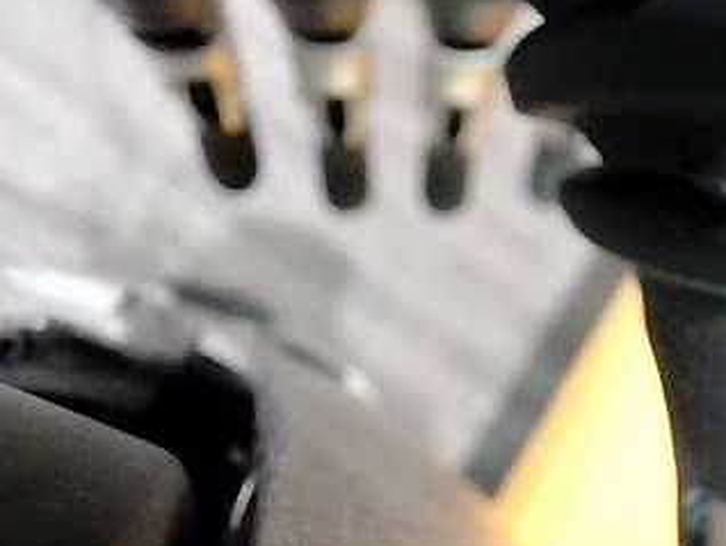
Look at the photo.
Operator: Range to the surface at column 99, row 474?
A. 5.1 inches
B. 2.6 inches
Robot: B. 2.6 inches
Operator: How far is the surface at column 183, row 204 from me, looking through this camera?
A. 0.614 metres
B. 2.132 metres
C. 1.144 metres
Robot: A. 0.614 metres
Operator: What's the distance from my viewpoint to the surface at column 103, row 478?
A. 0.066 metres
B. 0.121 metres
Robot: A. 0.066 metres
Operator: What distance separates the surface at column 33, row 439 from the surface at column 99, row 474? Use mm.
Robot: 7 millimetres
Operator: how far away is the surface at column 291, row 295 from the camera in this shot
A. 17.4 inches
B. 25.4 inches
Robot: B. 25.4 inches
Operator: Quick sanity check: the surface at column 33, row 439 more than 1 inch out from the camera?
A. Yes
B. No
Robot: A. Yes
